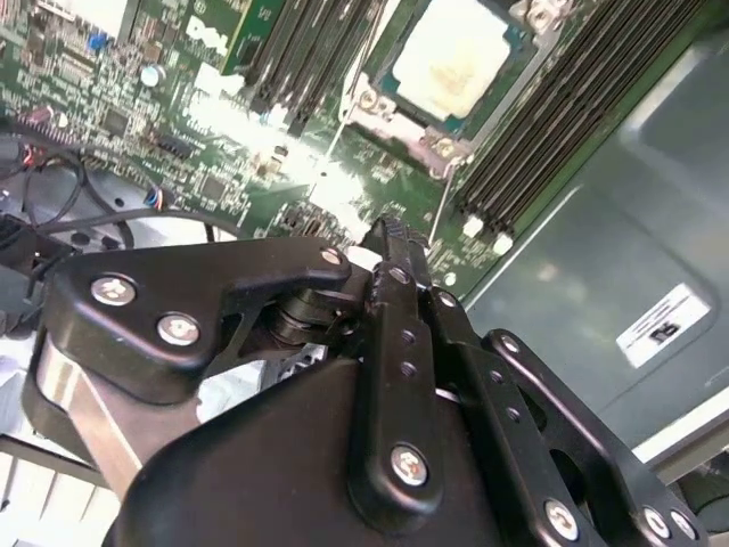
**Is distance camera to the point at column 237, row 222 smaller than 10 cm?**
no

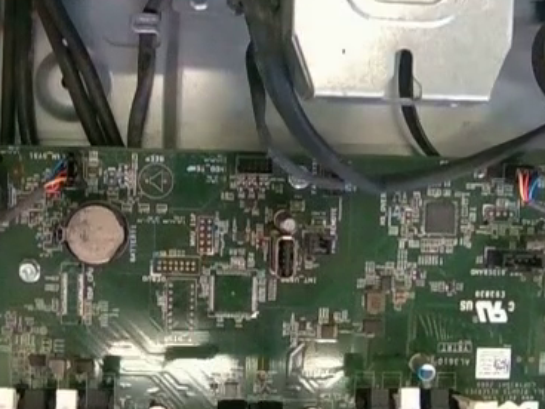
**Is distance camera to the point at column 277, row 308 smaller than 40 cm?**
yes

